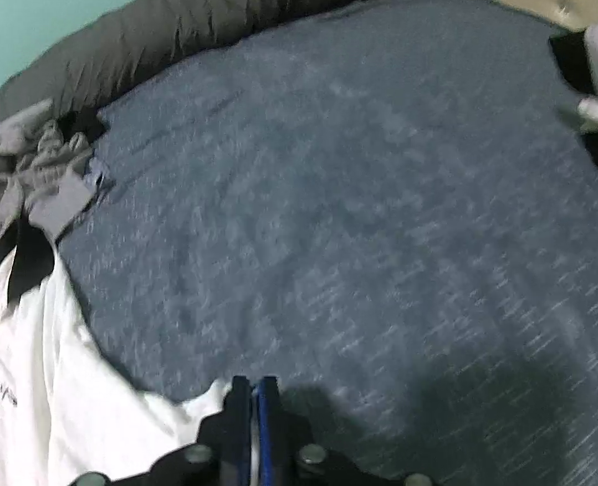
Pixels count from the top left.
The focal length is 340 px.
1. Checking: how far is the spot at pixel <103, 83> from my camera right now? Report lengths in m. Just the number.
0.499
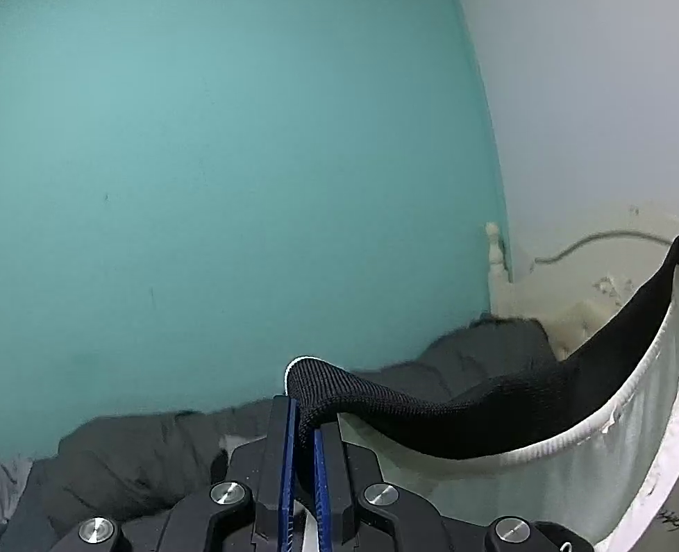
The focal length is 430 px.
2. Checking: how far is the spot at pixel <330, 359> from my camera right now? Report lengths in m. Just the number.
1.536
